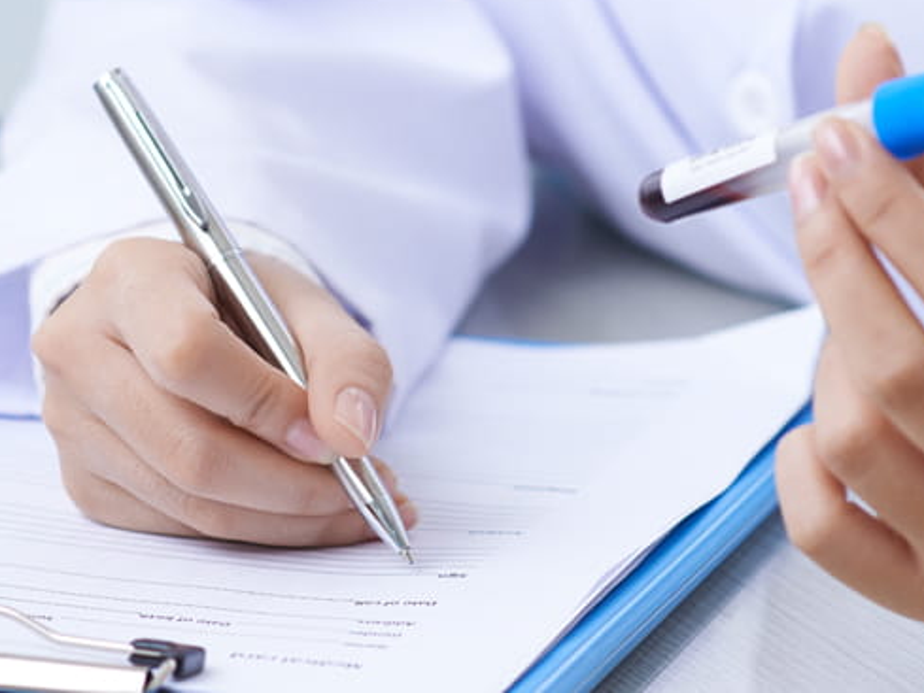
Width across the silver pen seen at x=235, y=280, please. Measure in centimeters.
Around 1.0cm across.
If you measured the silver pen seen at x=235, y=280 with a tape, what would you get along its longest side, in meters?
Maybe 0.153m.
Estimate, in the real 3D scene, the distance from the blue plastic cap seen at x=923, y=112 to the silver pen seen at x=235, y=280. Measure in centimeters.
approx 21.4cm
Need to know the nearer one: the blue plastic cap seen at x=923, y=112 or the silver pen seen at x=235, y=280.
the blue plastic cap
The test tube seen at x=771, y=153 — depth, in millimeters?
Estimated at 412mm.
